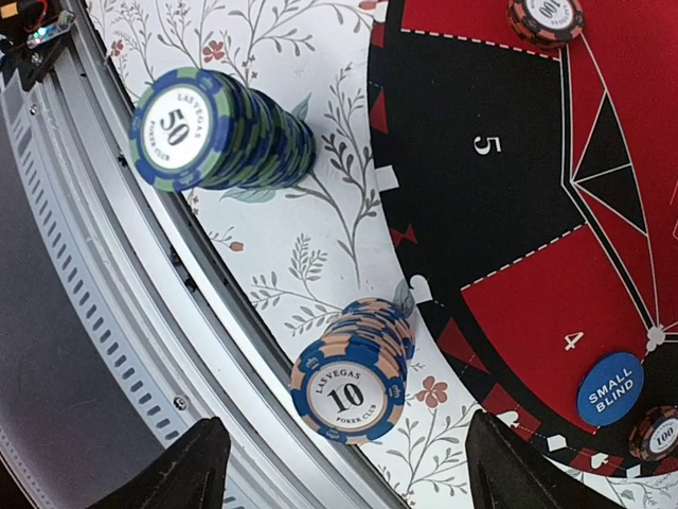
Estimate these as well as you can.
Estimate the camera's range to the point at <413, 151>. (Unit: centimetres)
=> 17.1
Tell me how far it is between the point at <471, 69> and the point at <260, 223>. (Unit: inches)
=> 5.5
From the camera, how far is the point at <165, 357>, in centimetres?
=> 21.1
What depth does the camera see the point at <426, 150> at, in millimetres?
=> 170
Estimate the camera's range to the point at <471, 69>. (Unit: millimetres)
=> 161
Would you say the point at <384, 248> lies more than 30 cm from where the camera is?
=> no
